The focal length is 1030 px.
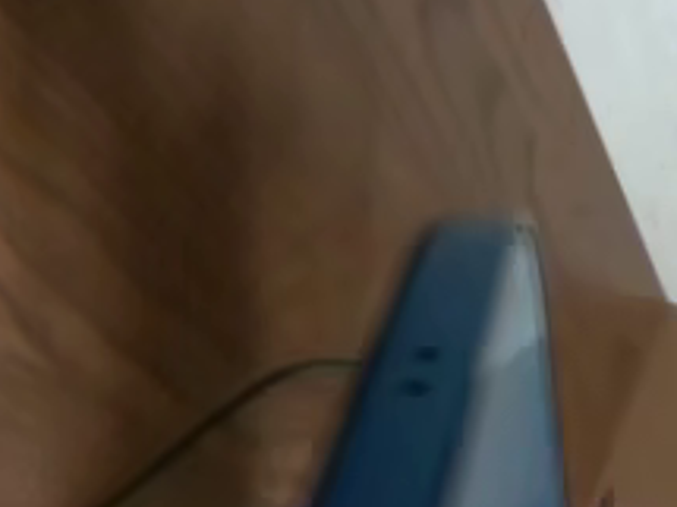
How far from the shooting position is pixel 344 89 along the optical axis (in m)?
0.511

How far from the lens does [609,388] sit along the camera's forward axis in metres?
0.911

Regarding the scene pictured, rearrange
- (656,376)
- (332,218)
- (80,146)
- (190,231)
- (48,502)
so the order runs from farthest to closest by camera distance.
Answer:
1. (656,376)
2. (332,218)
3. (190,231)
4. (48,502)
5. (80,146)

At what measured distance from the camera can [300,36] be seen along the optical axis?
0.476 meters

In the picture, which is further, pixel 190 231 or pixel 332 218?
pixel 332 218

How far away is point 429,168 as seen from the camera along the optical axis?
1.938ft

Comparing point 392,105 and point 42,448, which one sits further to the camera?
point 392,105

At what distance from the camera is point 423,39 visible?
555 mm

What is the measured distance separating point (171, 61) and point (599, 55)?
36.7cm

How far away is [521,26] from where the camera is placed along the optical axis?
2.106 ft

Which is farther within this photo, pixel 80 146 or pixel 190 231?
pixel 190 231

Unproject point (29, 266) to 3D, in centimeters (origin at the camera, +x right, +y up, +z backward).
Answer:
(-11.0, -0.4, -38.7)

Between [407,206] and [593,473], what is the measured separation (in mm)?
452

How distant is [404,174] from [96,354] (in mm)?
215

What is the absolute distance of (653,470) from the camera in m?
0.897

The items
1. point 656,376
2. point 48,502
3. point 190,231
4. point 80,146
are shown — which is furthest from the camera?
point 656,376

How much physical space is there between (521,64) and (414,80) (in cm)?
12.5

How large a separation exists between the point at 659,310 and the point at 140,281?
2.238 feet

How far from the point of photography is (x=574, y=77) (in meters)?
0.722

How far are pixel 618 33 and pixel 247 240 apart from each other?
0.315 metres

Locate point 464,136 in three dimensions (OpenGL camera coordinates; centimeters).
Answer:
(7.8, 7.1, -61.7)

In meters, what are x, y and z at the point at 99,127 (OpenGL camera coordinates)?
(-0.088, 0.048, -0.396)

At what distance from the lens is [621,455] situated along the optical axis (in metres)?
0.917
